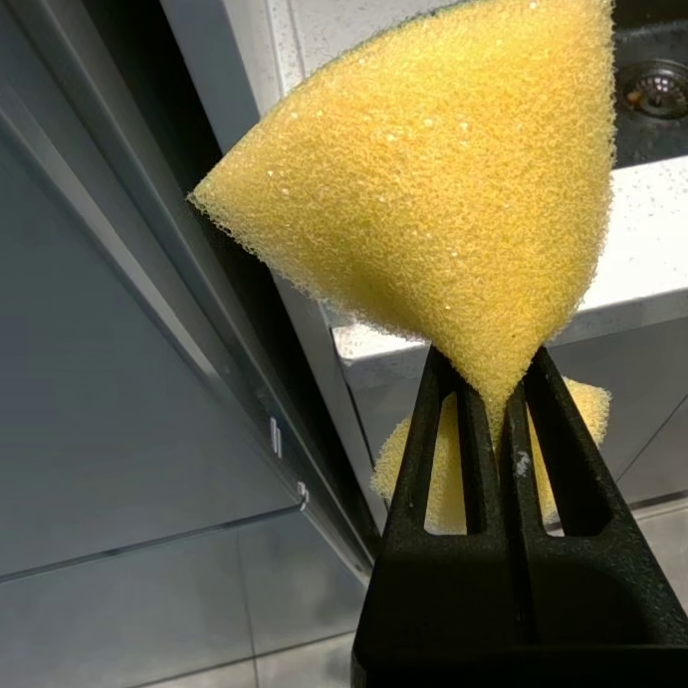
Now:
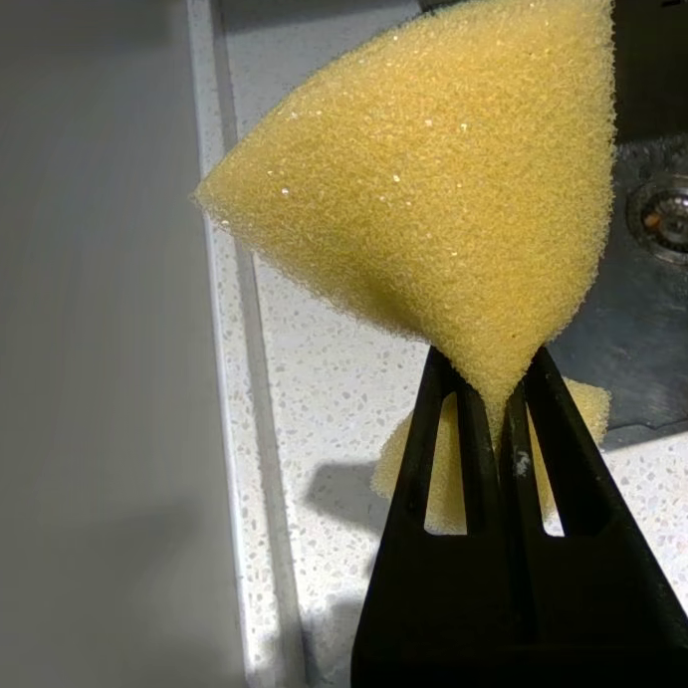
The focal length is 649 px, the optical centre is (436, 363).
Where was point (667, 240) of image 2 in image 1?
[649, 112]
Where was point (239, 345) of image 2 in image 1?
[298, 86]
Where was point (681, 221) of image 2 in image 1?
[660, 97]
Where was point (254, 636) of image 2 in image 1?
hidden
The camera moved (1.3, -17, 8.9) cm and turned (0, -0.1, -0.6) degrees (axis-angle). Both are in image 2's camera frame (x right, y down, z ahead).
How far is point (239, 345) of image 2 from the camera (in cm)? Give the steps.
In image 1: (298, 86)
Lens distortion: small
Without the rotation = (298, 86) rotated by (0, 0.1, 0.6) degrees = (302, 85)
Disparity in y = 85 - 345 = -260 px
Pixels from centre = 85 - 363 = -278 px
Depth = (focal length * move down - pixels from centre * move ahead) / disparity = (649 * (-17) - (-278) * 8.9) / (-260) = (-11033 - (-2474.2)) / (-260) = -8558.8 / (-260) = 32.9 cm
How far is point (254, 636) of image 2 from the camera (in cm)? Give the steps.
In image 1: hidden, so can't triangulate
Depth: about 26.3 cm
